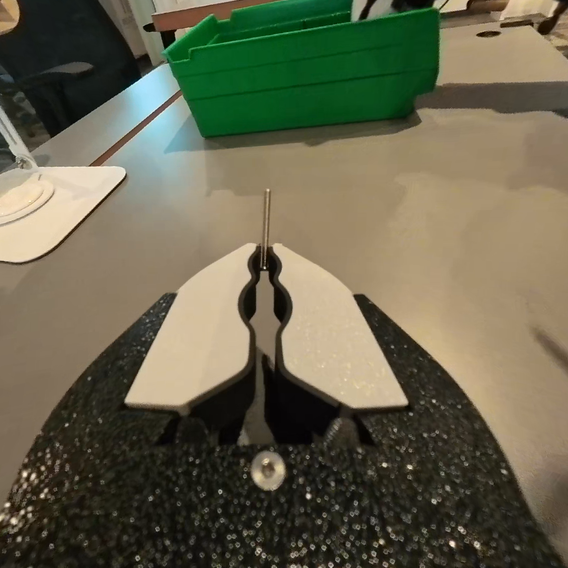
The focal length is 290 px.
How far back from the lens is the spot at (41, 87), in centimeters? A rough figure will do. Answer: 71 centimeters
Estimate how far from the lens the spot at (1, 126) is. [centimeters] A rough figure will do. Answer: 32 centimeters
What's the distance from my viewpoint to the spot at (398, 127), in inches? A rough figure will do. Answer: 13 inches
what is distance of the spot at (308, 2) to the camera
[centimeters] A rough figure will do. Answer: 41 centimeters
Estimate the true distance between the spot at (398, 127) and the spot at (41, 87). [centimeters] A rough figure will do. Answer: 93 centimeters
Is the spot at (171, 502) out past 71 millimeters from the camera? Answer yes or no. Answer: No
